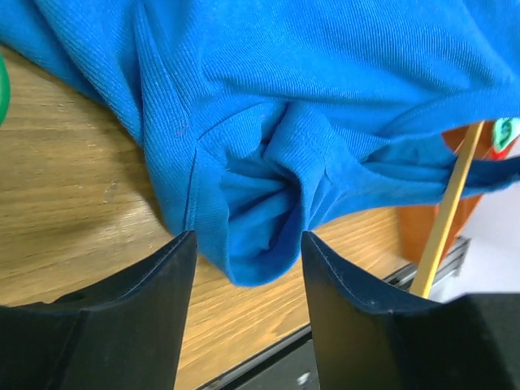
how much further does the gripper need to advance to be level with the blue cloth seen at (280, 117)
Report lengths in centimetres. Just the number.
8.6
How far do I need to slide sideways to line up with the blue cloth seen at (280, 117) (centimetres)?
right: 1.8
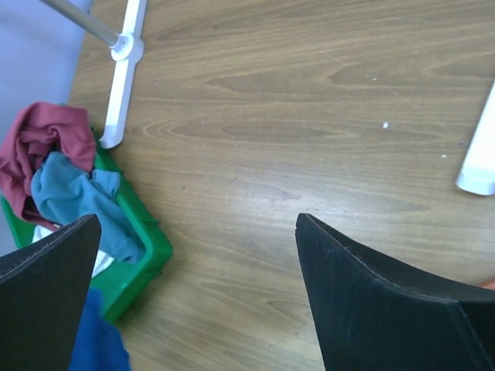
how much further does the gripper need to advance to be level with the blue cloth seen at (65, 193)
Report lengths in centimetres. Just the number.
22.9
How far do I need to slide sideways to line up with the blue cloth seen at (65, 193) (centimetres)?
left: 20.1
